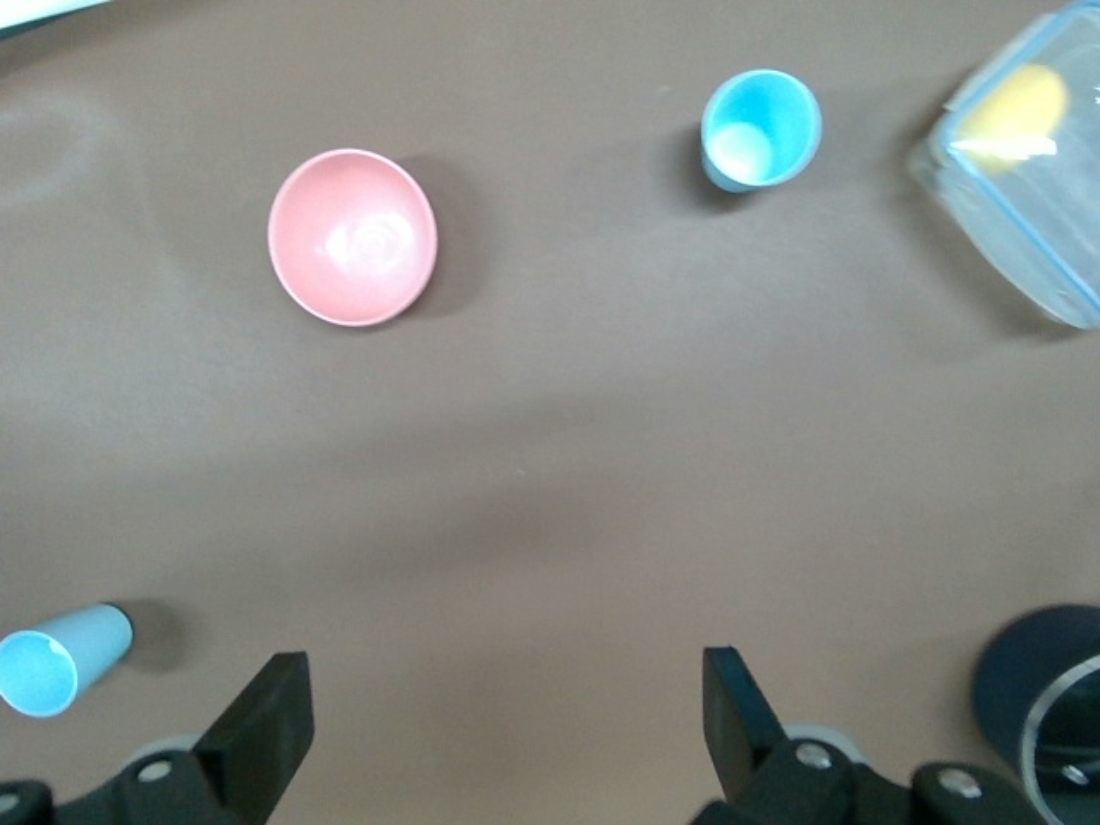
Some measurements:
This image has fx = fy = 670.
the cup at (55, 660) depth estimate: 59.7 cm
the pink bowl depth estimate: 55.4 cm
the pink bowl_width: 13.5 cm
